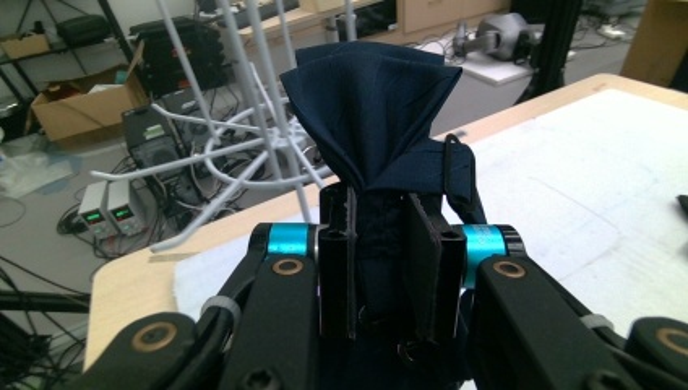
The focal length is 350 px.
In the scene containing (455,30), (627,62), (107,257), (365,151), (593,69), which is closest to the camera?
(365,151)

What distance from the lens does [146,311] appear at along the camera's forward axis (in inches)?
15.13

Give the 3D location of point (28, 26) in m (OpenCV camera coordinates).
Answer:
(-2.009, -1.061, 2.233)

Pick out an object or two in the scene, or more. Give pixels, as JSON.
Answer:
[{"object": "navy bow tie", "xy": [374, 112]}]

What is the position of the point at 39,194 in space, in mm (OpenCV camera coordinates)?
(-1541, 6, 1770)

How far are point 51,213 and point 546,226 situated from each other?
2.02 metres

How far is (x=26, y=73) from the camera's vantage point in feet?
7.35

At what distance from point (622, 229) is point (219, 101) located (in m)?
2.34

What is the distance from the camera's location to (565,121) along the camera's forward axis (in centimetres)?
57.0

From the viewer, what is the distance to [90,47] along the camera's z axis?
2326 millimetres

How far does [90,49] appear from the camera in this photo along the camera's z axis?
2331mm

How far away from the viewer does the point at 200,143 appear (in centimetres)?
158.6

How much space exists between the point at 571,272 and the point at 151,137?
4.548 ft

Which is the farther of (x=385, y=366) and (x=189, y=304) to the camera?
(x=189, y=304)

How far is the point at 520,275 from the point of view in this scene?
0.228 ft

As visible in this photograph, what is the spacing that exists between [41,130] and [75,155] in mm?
518

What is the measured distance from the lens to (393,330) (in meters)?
0.09

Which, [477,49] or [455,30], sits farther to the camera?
[455,30]
